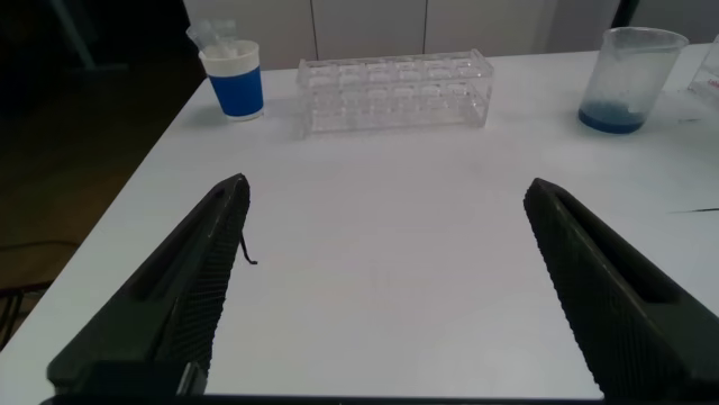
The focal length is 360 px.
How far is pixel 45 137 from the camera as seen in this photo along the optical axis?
208.2cm

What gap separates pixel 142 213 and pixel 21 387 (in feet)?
0.568

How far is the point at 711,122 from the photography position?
451 millimetres

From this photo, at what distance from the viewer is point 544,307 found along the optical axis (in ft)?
0.889

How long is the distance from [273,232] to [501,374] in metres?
0.221

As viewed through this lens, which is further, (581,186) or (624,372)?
(581,186)

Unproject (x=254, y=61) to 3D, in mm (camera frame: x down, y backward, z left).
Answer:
(-184, -475, 129)

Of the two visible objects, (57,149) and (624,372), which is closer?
(624,372)

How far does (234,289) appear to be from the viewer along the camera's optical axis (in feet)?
0.979

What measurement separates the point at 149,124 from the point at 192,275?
240.4 centimetres

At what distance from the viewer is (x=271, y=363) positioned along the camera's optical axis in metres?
0.251

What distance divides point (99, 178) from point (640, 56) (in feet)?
6.805

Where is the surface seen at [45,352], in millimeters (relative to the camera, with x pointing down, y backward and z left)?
(111, -265, 226)

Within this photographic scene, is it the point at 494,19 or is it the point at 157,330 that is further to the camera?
the point at 494,19

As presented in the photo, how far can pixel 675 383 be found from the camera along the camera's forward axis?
6.1cm

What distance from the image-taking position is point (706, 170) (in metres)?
0.381

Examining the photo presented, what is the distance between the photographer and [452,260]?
31.0 cm

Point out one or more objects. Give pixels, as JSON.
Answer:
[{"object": "beaker", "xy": [635, 78]}]
